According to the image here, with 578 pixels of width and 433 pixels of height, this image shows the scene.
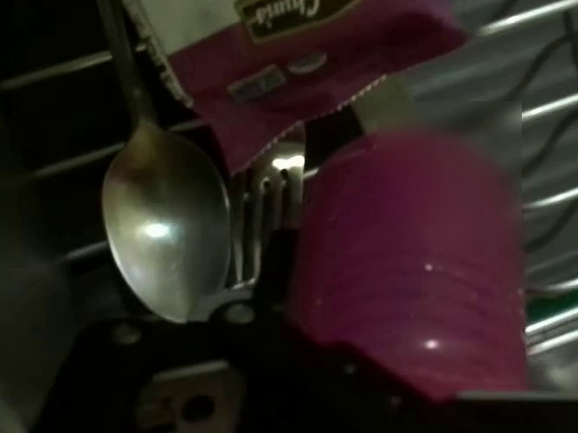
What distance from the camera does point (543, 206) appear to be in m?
0.26

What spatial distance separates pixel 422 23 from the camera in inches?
7.02

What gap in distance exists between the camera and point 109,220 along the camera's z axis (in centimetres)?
22.2

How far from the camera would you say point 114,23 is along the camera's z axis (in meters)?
0.22

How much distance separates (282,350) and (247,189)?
0.12 metres

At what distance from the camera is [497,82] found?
253 mm

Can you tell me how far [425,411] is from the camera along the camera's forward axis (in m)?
0.08

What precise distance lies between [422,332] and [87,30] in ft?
0.52

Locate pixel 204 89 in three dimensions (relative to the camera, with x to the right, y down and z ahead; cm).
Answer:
(-2.4, -3.6, 18.1)

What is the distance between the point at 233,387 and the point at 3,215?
3.93 inches

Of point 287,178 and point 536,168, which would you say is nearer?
point 287,178

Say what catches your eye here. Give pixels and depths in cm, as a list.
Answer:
- snack packet (304, 0): 17.4 cm
- cup (412, 250): 14.9 cm

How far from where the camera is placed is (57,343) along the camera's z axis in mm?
193

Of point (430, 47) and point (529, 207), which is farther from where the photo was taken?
point (529, 207)

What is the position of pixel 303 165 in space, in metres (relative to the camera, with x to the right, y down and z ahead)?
(0.005, -0.017, 0.211)

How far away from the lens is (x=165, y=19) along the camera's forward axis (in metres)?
0.18

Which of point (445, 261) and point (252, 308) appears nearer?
point (252, 308)
